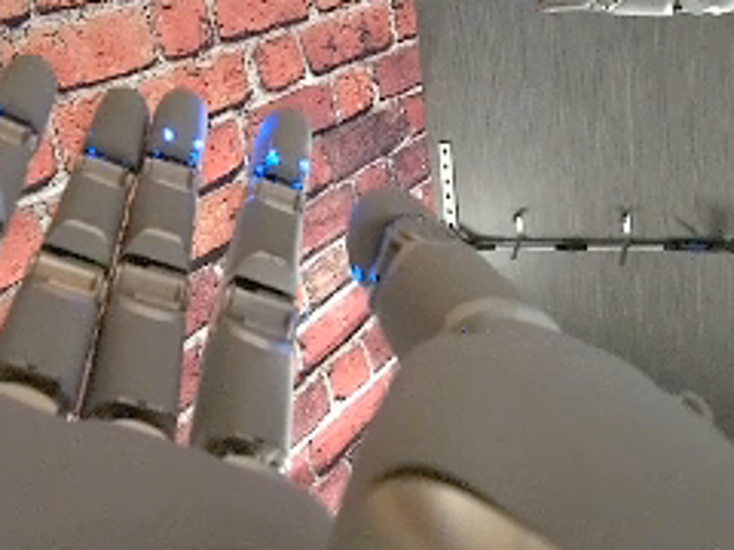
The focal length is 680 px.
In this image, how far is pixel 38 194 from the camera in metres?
0.563

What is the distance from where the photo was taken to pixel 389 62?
43.74 inches

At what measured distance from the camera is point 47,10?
0.560 metres

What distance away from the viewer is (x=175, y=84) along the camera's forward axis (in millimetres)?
706

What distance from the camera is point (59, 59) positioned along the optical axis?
574 mm
